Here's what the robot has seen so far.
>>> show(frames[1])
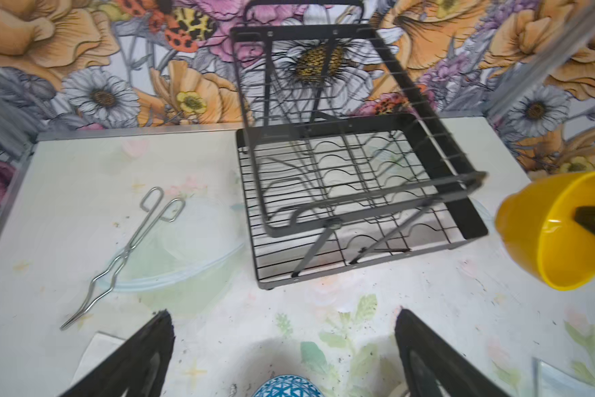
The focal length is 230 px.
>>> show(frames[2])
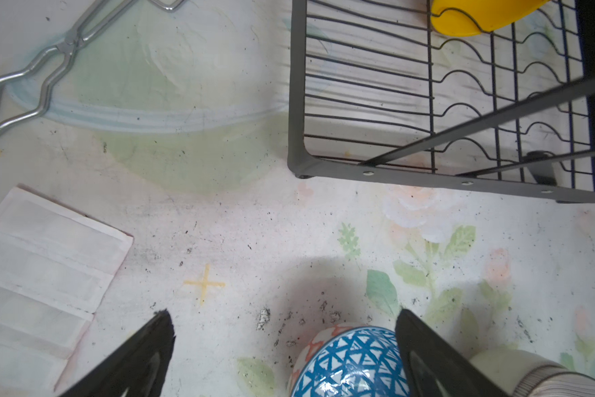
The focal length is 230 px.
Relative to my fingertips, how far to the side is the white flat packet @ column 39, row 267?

Left by 7 in

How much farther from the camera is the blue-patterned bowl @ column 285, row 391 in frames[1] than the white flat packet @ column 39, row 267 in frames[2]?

4 in

